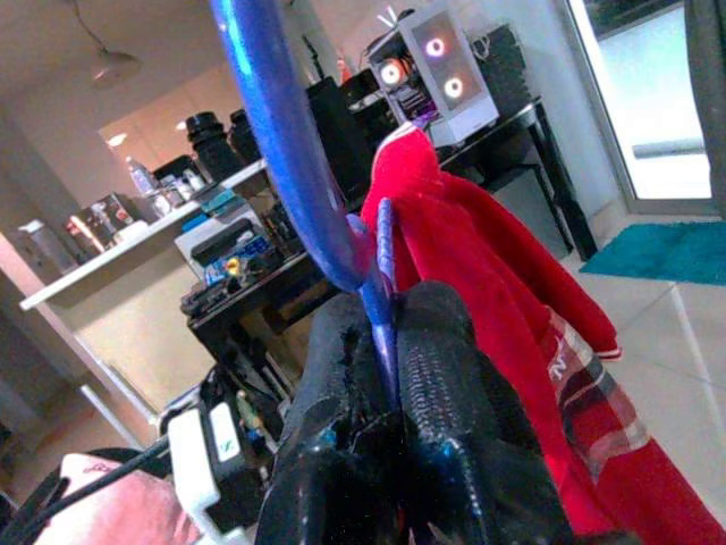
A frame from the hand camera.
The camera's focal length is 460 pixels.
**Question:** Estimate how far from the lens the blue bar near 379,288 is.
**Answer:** Approximately 2.9 inches

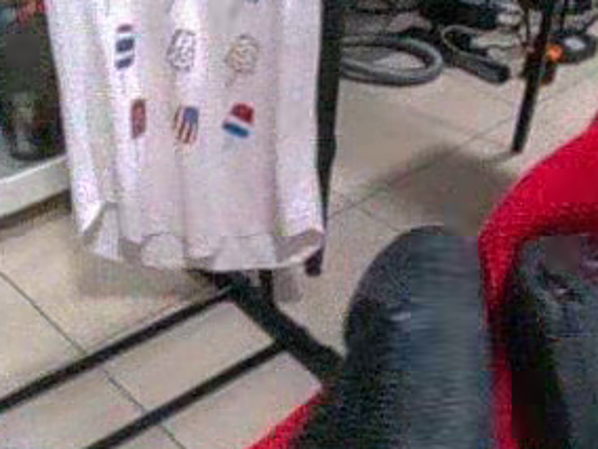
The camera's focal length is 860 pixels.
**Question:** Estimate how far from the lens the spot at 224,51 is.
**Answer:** Approximately 38.2 inches

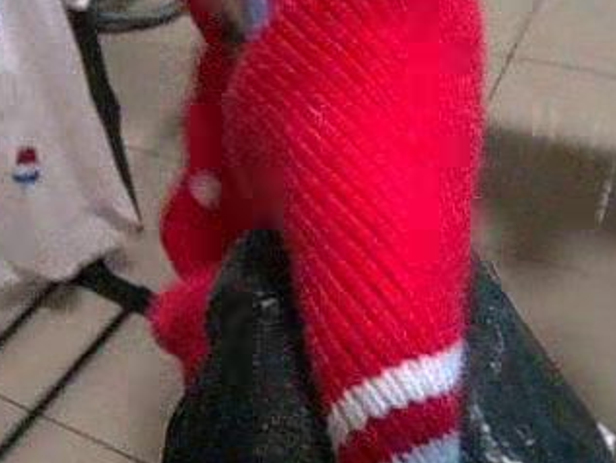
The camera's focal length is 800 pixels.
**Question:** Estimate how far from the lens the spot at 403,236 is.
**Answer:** Approximately 2.4 inches

